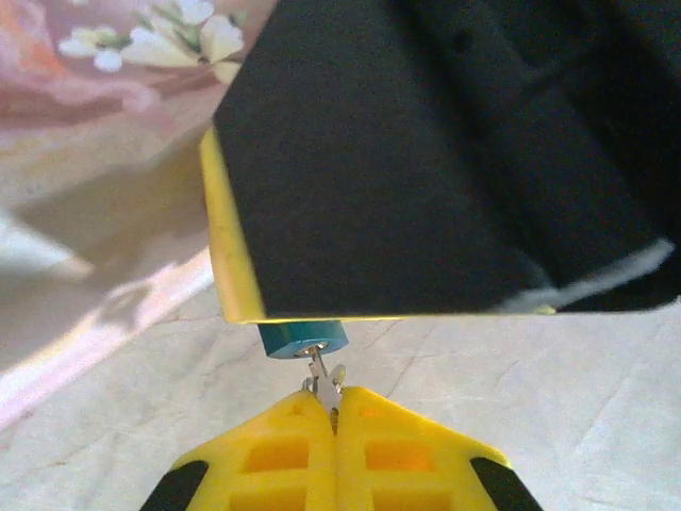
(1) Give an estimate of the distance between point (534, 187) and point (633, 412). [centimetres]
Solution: 18.6cm
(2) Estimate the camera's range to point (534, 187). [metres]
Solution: 0.046m or so.
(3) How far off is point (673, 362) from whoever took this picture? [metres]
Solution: Point (673, 362) sits about 0.199m away.
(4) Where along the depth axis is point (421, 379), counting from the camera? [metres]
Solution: That's 0.159m.
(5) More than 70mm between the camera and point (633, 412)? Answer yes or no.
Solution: yes
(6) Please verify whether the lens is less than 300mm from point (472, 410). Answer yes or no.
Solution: yes
